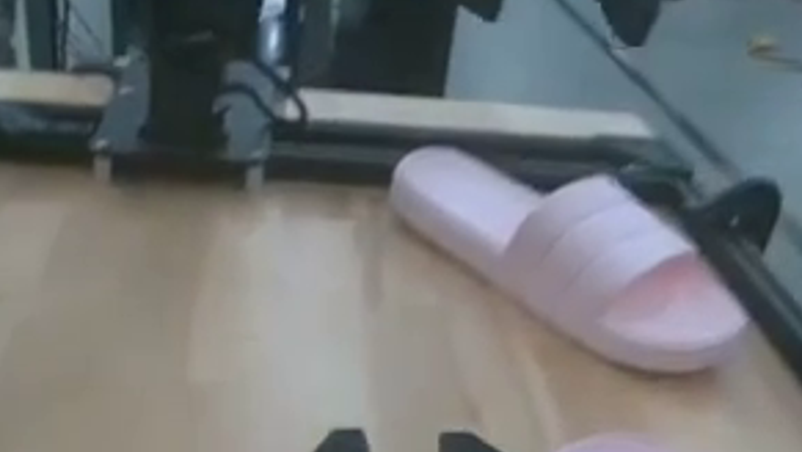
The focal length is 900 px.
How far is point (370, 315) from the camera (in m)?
0.519
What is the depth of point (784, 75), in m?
4.070
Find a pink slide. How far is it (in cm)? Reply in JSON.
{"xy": [577, 252], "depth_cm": 50.6}
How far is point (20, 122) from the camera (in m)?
0.650
